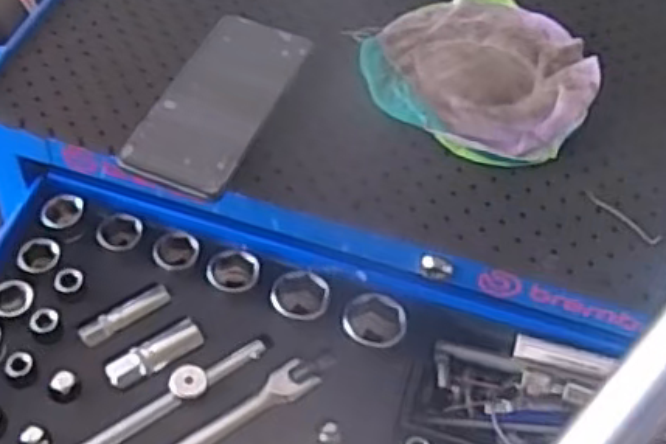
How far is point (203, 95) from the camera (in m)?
0.612
